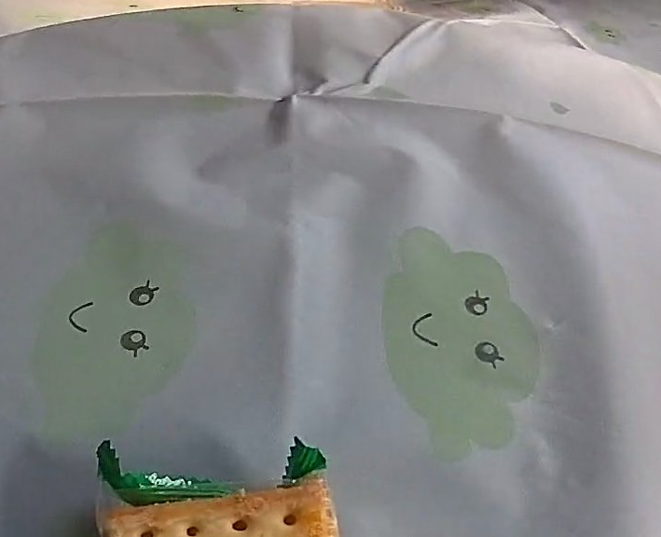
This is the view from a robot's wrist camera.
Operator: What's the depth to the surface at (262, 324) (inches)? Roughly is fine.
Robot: 6 in
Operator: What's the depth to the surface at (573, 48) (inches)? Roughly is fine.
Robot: 10 in
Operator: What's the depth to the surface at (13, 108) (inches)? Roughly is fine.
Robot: 8 in
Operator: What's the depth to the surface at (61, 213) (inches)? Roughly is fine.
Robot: 7 in
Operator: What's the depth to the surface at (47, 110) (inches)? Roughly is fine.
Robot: 8 in
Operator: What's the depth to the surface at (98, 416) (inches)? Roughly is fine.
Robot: 5 in
